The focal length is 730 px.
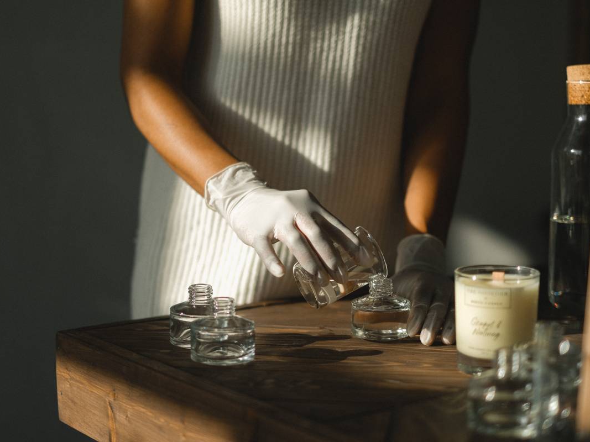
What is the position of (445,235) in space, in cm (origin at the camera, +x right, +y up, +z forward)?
(32, -3, 154)

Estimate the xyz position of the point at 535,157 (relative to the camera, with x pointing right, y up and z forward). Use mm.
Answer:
(1086, 286, 3290)

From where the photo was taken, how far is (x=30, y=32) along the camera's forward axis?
2.00 m

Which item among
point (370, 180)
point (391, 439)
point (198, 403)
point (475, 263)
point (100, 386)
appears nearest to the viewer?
point (391, 439)

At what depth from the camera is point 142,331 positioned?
3.45ft

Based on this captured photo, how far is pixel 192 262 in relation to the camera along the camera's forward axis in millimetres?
1579

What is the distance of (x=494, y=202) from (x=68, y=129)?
77.9 inches

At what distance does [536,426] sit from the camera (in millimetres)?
648

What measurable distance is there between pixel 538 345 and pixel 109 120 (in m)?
1.70

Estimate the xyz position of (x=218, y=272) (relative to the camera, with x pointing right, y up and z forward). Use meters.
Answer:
(-0.16, -0.11, 1.54)

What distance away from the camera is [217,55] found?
1.52 m

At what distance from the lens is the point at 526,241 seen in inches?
131

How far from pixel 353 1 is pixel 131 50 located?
1.50ft

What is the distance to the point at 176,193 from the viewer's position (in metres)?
1.61

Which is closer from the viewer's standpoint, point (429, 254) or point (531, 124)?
point (429, 254)

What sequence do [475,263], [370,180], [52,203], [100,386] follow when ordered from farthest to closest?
[475,263]
[52,203]
[370,180]
[100,386]

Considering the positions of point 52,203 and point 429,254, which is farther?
point 52,203

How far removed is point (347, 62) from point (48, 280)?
1.11m

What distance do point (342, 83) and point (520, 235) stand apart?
2.07 m

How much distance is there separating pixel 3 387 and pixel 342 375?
1514 millimetres

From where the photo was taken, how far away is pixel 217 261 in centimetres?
155

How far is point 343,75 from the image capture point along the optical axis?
1.52 meters

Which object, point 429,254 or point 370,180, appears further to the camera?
point 370,180
